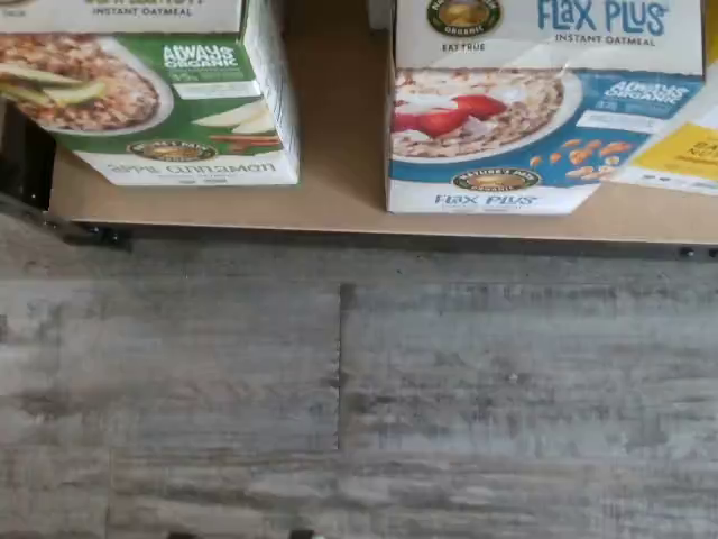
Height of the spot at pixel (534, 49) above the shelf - 206 mm
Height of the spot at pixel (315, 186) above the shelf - 0 mm
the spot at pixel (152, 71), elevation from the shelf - 183 mm
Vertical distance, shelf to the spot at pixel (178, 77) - 178 mm
